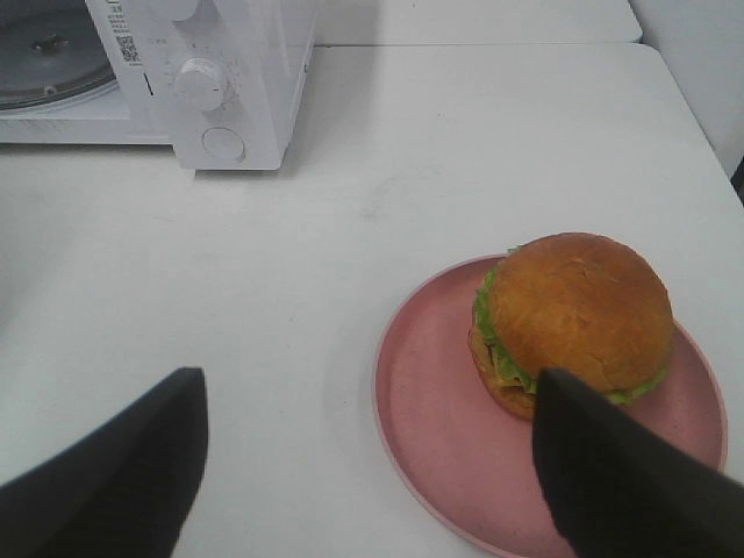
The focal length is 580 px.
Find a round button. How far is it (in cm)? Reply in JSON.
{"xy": [223, 144], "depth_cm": 50.8}
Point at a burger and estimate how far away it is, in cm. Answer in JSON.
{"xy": [574, 302], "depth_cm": 30.7}
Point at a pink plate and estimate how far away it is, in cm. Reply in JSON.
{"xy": [458, 450], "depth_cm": 35.4}
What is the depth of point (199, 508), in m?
0.347
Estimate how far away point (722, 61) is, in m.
0.544
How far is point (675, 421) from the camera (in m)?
0.355
